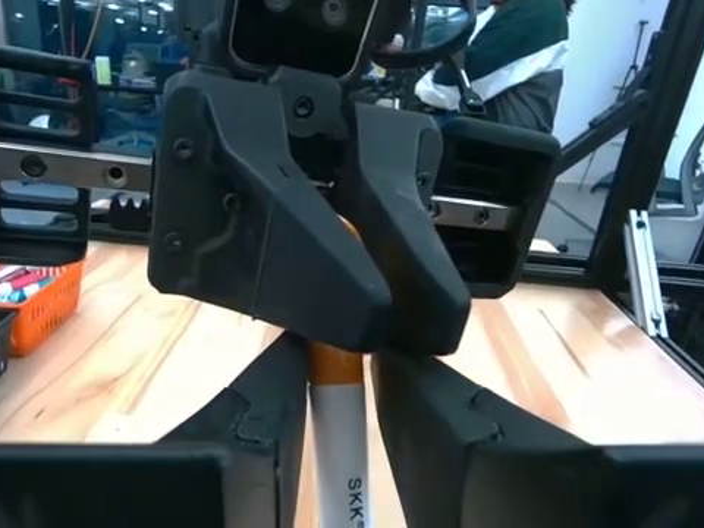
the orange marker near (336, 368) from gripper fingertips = 16 millimetres
